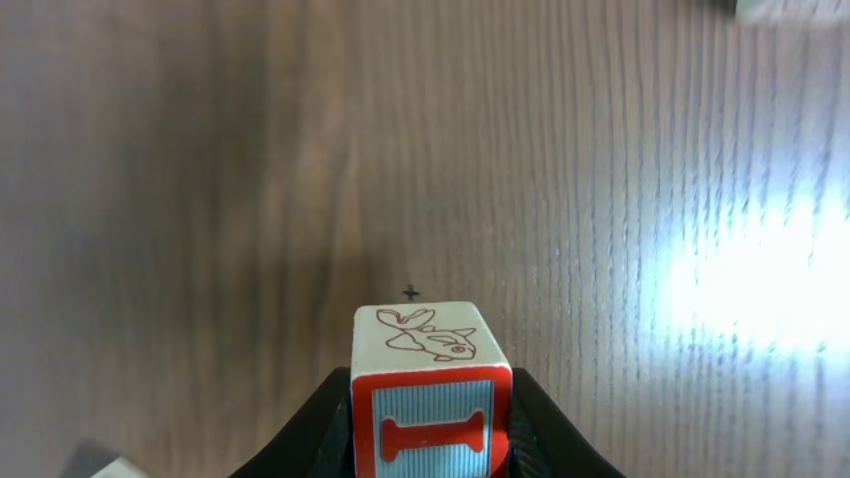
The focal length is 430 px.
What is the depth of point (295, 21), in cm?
15.7
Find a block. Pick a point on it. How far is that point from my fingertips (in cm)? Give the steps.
Where the fingertips would meet: at (424, 392), depth ≈ 9.5 cm
Block: at (429, 363), depth ≈ 7.6 cm
Ahead = object depth − fingertip depth = 7.6 − 9.5 = -1.9 cm
Right of the fingertips ≈ 0.1 cm
Down from the fingertips ≈ -1.2 cm
Distance = √(ahead² + right² + down²) = √((-1.9)² + 0.1² + (-1.2)²) = 2.2 cm
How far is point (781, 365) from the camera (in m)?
0.142
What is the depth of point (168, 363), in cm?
17.8
